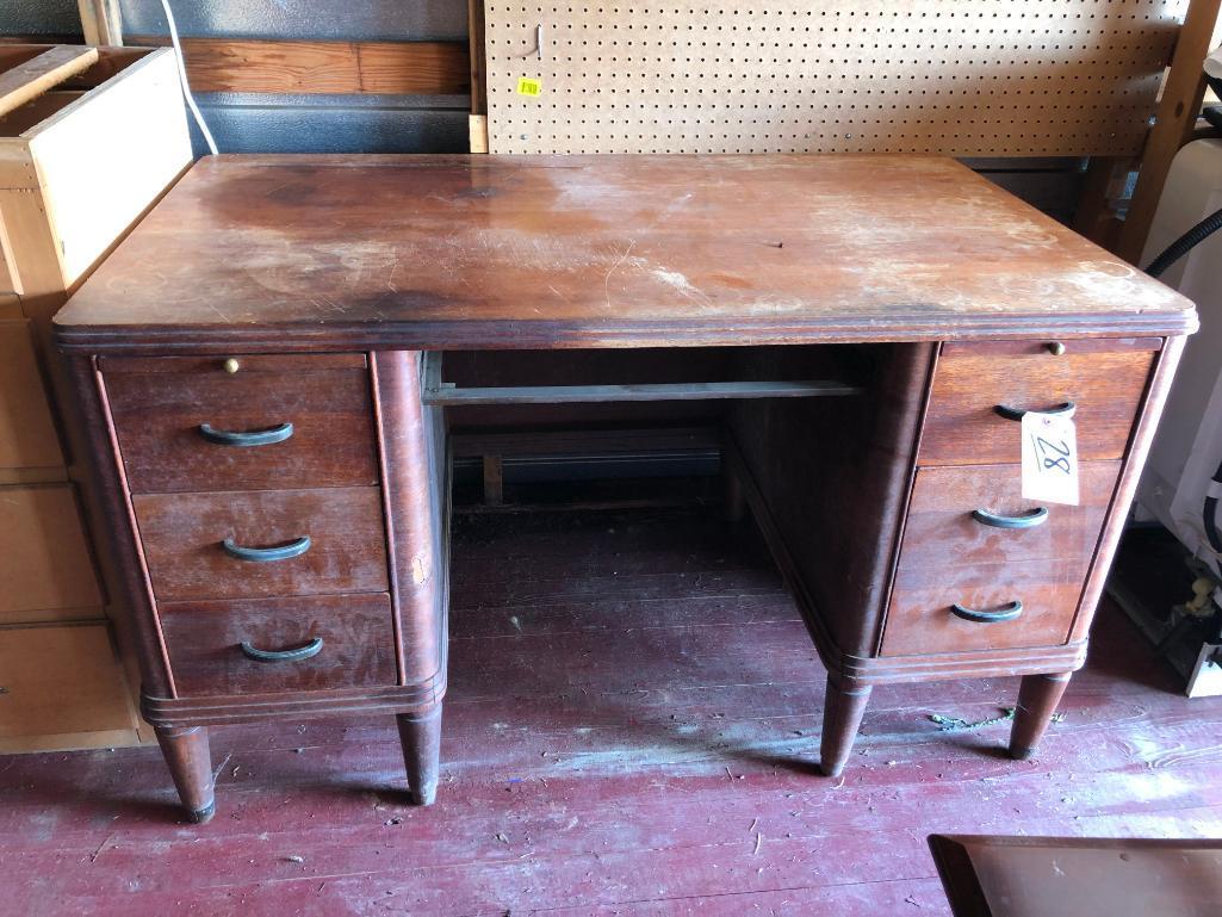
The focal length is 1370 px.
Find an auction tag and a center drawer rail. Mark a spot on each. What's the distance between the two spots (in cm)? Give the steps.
Auction tag: pixel (1049, 457), depth ≈ 179.4 cm
Center drawer rail: pixel (615, 391), depth ≈ 184.1 cm
Gap across the image ≈ 57.7 cm
Depth gap = 184.1 - 179.4 = 4.7 cm
Total distance = √(gap across the image² + depth gap²) = √(57.7² + 4.7²) = 57.9 cm
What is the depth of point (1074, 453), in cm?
180.4
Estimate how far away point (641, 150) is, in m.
2.313
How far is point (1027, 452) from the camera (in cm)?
179.3
